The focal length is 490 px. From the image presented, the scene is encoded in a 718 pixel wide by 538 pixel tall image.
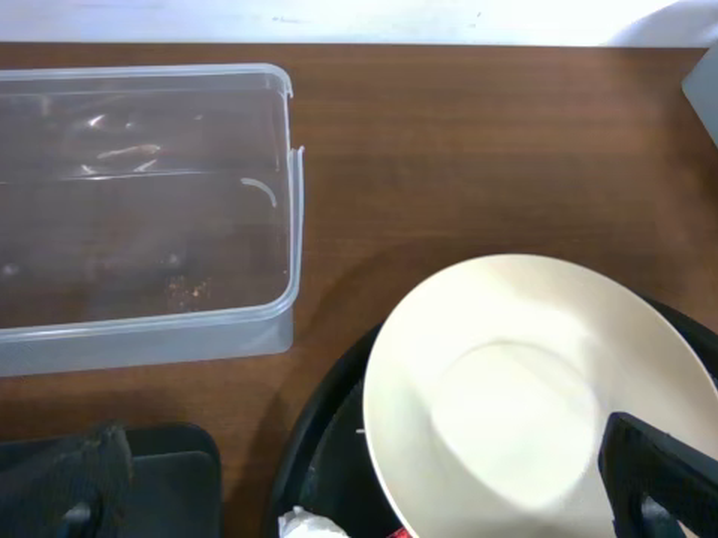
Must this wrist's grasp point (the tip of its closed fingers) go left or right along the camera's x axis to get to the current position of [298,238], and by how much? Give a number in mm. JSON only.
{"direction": "left", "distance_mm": 34}

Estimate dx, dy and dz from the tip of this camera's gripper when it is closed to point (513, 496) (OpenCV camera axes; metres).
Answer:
(0.092, 0.103, 0.193)

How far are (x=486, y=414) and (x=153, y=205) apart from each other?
0.979ft

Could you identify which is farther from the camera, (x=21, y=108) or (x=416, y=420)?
(x=21, y=108)

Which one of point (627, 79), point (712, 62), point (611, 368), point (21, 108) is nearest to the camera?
point (611, 368)

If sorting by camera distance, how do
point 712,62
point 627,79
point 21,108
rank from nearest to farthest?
point 21,108, point 712,62, point 627,79

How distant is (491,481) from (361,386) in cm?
9.9

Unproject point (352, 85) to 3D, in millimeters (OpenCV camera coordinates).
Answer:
(-6, -177, 470)

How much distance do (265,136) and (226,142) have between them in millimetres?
32

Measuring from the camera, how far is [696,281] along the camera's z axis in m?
0.377

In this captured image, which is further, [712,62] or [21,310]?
[712,62]

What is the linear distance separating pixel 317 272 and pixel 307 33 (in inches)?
10.66

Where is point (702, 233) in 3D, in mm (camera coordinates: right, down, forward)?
(289, -30, 399)

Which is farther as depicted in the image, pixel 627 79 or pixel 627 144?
pixel 627 79

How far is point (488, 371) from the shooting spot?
0.327 metres

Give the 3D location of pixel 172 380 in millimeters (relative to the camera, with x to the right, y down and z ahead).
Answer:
(-125, 75, 327)

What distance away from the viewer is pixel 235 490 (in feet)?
0.971

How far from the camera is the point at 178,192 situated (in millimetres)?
399

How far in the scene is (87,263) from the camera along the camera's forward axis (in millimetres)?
367

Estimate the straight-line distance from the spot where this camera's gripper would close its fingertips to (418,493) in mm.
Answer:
201

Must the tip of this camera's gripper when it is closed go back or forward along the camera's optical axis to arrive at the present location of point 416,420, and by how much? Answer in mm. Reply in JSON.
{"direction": "forward", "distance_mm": 208}

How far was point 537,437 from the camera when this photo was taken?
0.306m

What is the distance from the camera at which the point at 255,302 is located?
14.00 inches

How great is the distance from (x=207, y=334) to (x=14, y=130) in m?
0.232

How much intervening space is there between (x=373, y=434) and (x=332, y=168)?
239mm

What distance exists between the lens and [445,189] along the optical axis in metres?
0.414

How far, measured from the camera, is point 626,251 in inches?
15.31
